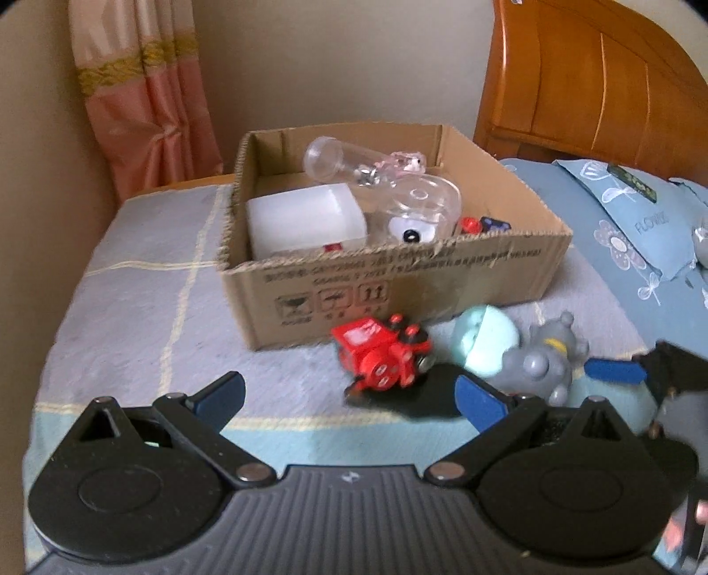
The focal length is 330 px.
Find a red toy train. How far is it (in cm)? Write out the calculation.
Position in the image: (384, 354)
Opposite edges: (341, 364), (430, 340)
Apparent size = sqrt((430 - 341)^2 + (364 - 340)^2) = 92 px
Actual size: about 5.5 cm
Distance from the camera = focal length * actual size / apparent size = 330 * 5.5 / 92 = 19.7 cm
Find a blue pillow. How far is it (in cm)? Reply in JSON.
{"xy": [628, 210], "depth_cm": 53.2}
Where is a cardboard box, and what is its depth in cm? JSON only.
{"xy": [281, 300], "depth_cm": 19.0}
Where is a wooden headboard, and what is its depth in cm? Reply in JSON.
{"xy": [586, 78], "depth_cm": 56.9}
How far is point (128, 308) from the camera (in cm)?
23.8
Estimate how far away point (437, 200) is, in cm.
26.3
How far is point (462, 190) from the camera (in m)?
0.368
